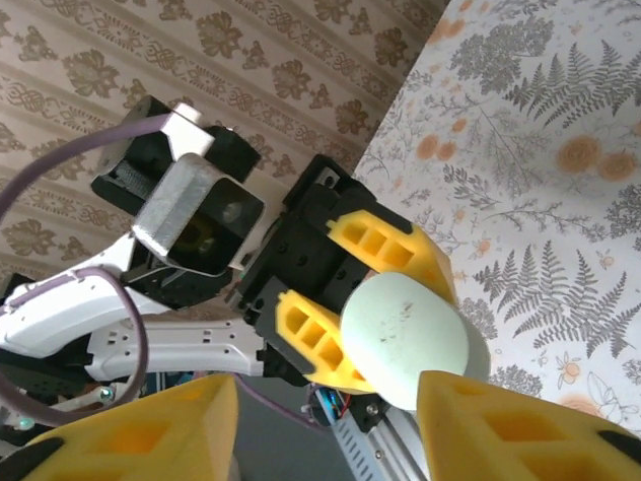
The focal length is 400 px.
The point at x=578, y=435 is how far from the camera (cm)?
6.1 cm
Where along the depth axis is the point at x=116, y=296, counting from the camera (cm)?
32.6 cm
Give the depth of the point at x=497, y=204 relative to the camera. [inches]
17.8 in
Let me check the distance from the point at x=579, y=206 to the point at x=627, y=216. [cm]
4.2 cm
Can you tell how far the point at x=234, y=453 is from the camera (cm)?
74.7 cm
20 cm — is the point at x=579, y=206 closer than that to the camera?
no
